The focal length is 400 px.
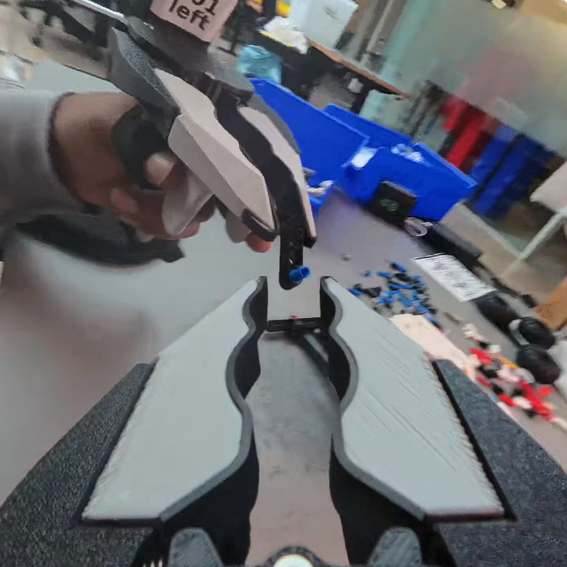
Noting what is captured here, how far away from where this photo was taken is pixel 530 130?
4.24 metres

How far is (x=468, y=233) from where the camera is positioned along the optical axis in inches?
153.54

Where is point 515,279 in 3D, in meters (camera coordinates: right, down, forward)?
(1.942, -0.013, 3.275)

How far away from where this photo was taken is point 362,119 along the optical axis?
895 mm

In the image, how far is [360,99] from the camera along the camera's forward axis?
3560 mm

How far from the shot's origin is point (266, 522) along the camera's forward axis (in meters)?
0.21

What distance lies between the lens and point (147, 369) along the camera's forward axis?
9.2 cm

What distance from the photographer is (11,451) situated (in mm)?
197

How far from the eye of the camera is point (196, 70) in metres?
0.22

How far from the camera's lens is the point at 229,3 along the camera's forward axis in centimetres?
24.1
